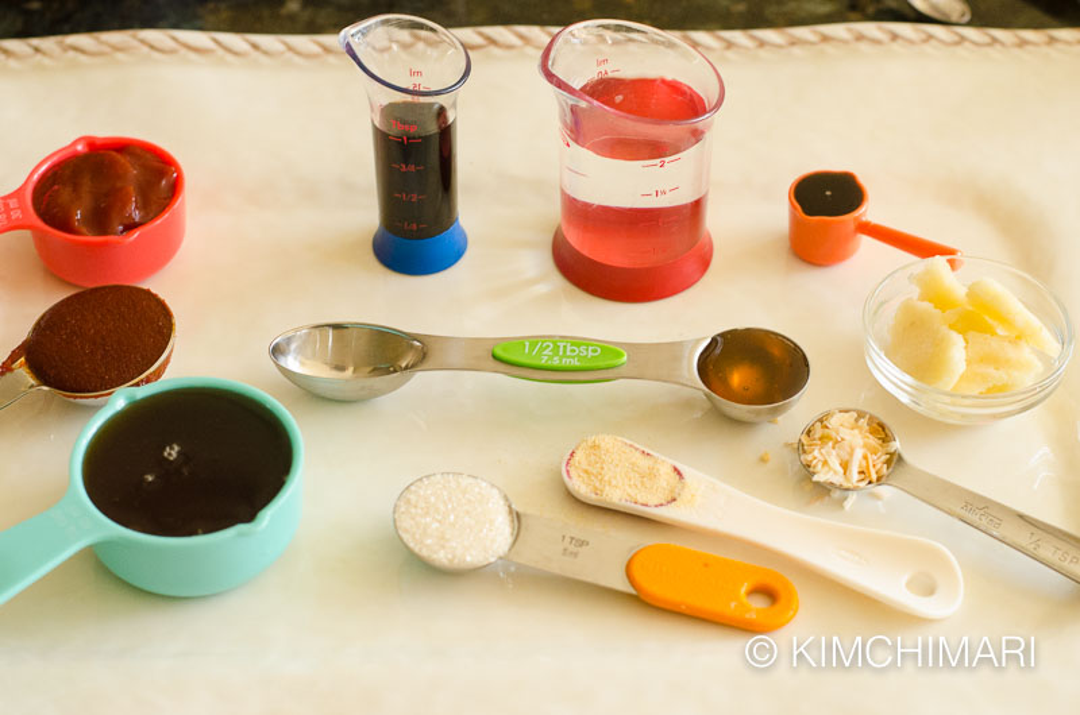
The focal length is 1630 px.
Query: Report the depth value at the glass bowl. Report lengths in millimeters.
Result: 476 mm
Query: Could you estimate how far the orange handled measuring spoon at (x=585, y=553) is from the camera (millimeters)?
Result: 444 mm
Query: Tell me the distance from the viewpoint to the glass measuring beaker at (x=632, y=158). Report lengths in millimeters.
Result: 496 mm
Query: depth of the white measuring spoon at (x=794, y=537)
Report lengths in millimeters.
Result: 451 mm
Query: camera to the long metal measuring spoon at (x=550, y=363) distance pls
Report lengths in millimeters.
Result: 486 mm
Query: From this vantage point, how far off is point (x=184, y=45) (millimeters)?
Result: 599 mm
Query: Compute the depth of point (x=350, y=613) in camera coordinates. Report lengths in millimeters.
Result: 446 mm
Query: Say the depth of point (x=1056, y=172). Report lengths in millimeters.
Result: 565 mm
